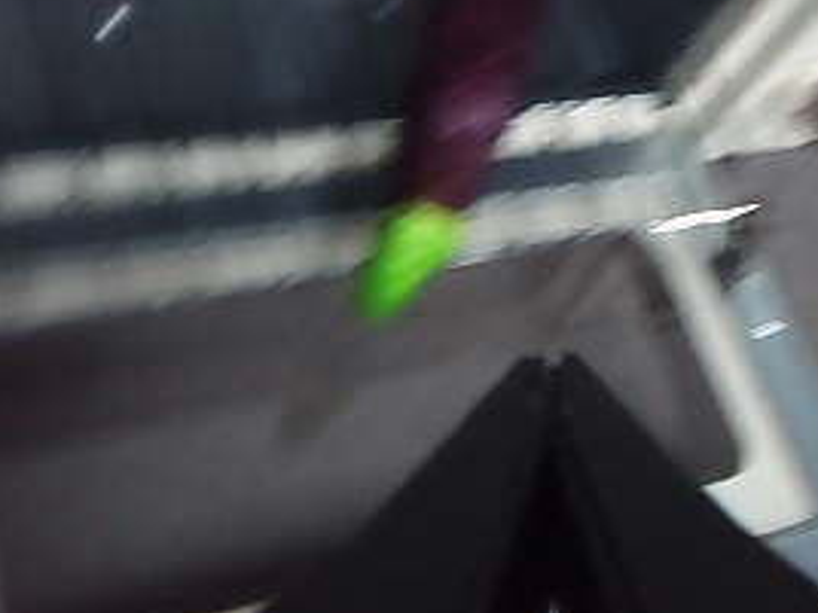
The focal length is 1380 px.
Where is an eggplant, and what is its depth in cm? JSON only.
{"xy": [480, 35], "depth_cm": 38.7}
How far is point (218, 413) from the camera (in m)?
0.428
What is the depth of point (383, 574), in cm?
8.9
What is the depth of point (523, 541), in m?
0.102
